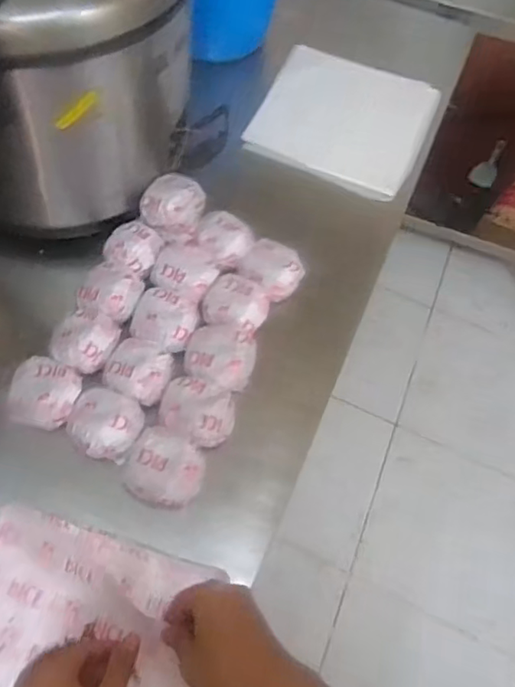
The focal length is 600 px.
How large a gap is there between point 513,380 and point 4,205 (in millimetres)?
1488

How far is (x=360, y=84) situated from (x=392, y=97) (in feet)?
0.194

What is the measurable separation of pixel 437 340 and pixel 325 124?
3.219ft

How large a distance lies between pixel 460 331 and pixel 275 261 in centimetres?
115.7

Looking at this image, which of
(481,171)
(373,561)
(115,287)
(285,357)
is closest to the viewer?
(115,287)

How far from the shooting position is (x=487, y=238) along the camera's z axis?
6.107 feet

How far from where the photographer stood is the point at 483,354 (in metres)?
1.790

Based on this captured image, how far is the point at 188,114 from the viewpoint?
1.012 m

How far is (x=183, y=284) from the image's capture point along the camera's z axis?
74.8 centimetres

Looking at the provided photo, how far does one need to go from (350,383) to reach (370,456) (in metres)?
0.243

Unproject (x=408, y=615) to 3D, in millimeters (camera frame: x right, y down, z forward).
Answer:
(347, 632, 1504)

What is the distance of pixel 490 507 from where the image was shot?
163.9 cm

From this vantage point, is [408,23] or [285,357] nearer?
[285,357]

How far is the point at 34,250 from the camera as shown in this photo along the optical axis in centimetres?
80.7

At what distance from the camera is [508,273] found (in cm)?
188.5

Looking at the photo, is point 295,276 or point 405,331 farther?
point 405,331

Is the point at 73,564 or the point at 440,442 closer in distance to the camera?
the point at 73,564

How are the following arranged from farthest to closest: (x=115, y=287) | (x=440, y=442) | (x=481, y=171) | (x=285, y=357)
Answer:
(x=481, y=171)
(x=440, y=442)
(x=285, y=357)
(x=115, y=287)

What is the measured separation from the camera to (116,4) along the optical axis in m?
0.546

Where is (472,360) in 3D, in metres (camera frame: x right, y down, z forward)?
(0.608, 0.042, 1.783)

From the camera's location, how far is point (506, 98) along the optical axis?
1.822m

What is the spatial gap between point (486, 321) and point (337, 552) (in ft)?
2.921

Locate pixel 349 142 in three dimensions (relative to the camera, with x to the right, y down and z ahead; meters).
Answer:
(0.145, -0.320, 0.943)
